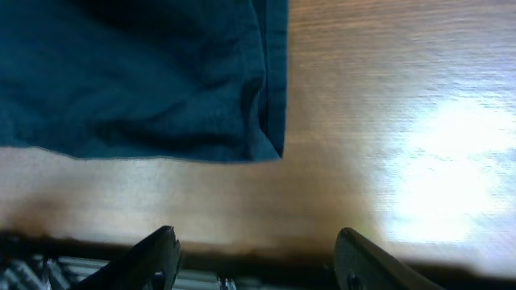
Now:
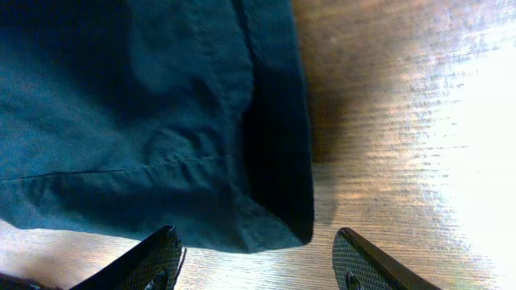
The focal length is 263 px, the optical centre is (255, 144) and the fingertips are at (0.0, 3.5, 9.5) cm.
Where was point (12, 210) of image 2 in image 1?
[74, 146]
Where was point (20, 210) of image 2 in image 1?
[84, 145]
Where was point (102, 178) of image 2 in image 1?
[159, 125]
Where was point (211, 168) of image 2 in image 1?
[233, 120]
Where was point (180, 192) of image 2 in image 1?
[211, 133]
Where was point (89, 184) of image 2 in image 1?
[149, 129]
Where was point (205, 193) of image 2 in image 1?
[228, 136]
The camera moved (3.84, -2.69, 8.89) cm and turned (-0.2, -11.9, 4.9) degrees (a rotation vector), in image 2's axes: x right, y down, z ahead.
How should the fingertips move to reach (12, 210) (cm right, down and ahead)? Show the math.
Same point in image 1: (74, 146)
Lens distortion: small
Without the rotation = (74, 146) rotated by (0.2, 11.9, -4.9) degrees = (146, 157)
Parallax in x = 146 - 12 = 134 px
Pixels from centre = 146 - 255 = -109 px
Depth = (focal length · move right - pixels from centre · move ahead) / parallax = (263 · 3.84 - (-109) · 8.89) / 134 = (1009.92 - (-969.01)) / 134 = 1978.93 / 134 = 14.8 cm
Right of the camera ≈ -13.9 cm
Down from the camera ≈ 3.8 cm
Offset = (right, down, depth) - fingertips = (-13.9, 3.8, 14.8) - (0.0, 3.5, 9.5) = (-13.9, 0.3, 5.3) cm
Between the fingers? no
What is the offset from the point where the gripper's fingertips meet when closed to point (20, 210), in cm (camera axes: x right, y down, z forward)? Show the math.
Same point in image 1: (84, 145)
Lens distortion: small
Without the rotation = (84, 145) rotated by (0.2, 11.9, -4.9) degrees = (154, 155)
Parallax in x = 154 - 20 = 134 px
Pixels from centre = 154 - 255 = -101 px
Depth = (focal length · move right - pixels from centre · move ahead) / parallax = (263 · 3.84 - (-101) · 8.89) / 134 = (1009.92 - (-897.89)) / 134 = 1907.81 / 134 = 14.2 cm
Right of the camera ≈ -12.9 cm
Down from the camera ≈ 3.7 cm
Offset = (right, down, depth) - fingertips = (-12.9, 3.7, 14.2) - (0.0, 3.5, 9.5) = (-12.9, 0.2, 4.7) cm
Between the fingers? no
